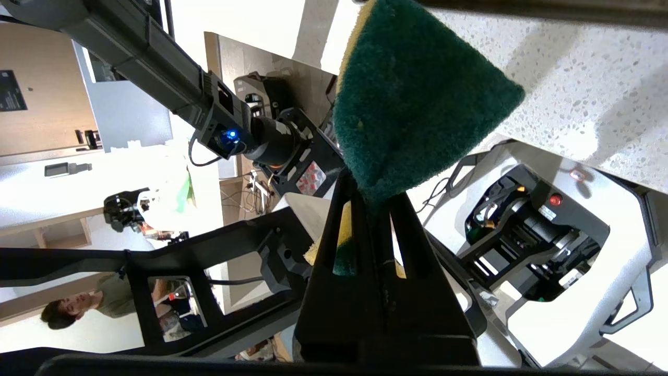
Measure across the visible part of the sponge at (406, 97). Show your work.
Physical span ≈ 5.0 cm
Endpoints: (349, 169), (457, 35)
Span in the image = sqrt((457 - 349)^2 + (169 - 35)^2) = 172 px
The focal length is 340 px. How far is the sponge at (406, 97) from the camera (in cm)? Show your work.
Depth = focal length * physical span / span in the image = 340 * 5.0 / 172 = 9.9 cm
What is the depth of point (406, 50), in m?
0.095
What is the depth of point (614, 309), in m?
0.832
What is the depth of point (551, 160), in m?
0.850
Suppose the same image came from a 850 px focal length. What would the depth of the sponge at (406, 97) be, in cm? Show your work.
Depth = focal length * physical span / span in the image = 850 * 5.0 / 172 = 24.7 cm
